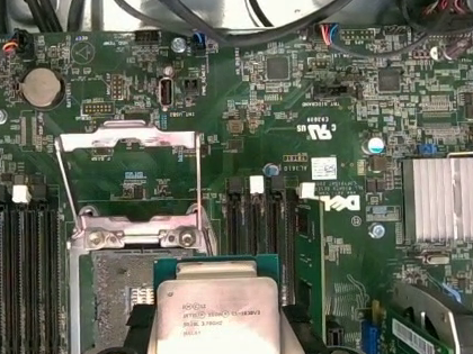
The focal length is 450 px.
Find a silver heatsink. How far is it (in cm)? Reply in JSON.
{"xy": [454, 205], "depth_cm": 21.8}
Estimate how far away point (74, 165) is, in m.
0.232
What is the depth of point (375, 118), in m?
0.232
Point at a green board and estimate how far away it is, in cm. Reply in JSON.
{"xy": [293, 109], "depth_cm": 23.3}
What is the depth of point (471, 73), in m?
0.233
